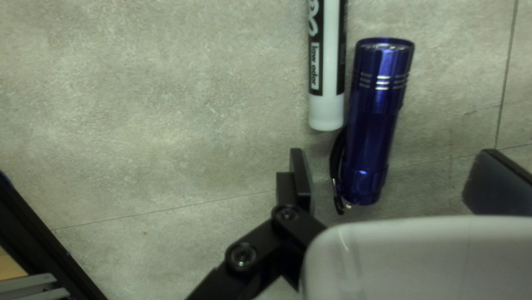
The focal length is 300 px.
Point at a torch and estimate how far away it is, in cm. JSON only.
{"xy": [378, 119], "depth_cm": 14.0}
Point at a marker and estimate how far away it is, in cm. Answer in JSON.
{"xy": [327, 72], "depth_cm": 13.7}
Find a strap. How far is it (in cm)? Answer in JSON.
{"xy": [335, 161], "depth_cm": 17.6}
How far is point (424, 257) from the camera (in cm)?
7.1
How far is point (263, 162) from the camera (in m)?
0.184
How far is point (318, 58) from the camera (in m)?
0.135
